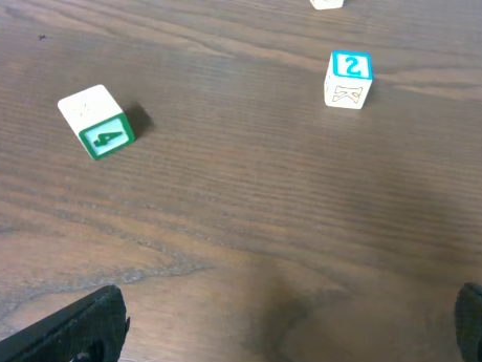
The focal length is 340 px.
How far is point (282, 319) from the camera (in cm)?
18.3
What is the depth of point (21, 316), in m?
0.17
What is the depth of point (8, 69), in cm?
26.0
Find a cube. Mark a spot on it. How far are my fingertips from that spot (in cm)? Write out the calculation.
Where the fingertips would meet: at (284, 312), depth: about 9.5 cm
Cube: at (93, 114), depth: about 20.7 cm
Forward = object depth - fingertip depth = 20.7 - 9.5 = 11.2 cm
Right of the fingertips: about -11.7 cm
Down from the fingertips: about -7.9 cm
Straight-line distance = sqrt(forward^2 + right^2 + down^2) = sqrt(11.2^2 + (-11.7)^2 + (-7.9)^2) = 18.0 cm
